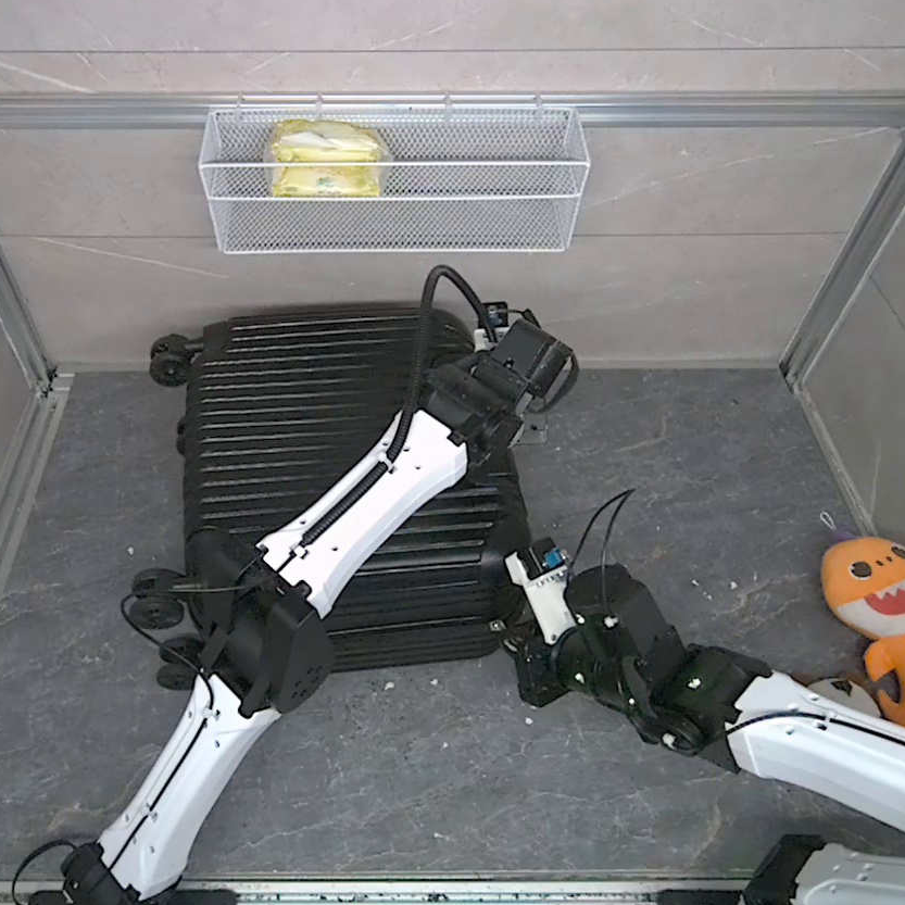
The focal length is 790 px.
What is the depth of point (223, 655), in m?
0.629
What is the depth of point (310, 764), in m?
0.859
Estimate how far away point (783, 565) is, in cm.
101.8
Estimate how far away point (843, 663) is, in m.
0.930
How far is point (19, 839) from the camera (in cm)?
81.2
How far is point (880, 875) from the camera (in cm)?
59.4
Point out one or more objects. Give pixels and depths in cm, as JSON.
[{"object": "black hard-shell suitcase", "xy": [441, 588], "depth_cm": 78.4}, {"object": "white wire mesh basket", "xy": [449, 177], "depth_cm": 91.4}, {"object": "orange shark plush toy", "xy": [882, 591], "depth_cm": 90.1}, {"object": "yellow packet in basket", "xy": [310, 160], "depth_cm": 89.0}]
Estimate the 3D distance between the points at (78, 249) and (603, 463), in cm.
79.4
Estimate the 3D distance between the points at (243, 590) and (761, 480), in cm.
79.8
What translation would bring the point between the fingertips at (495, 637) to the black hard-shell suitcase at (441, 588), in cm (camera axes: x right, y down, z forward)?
-6.2, -6.3, -5.6
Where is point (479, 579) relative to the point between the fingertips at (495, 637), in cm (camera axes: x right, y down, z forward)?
-2.4, -7.1, -5.4
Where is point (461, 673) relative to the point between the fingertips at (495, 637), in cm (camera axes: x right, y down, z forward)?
-2.8, 6.3, 8.3
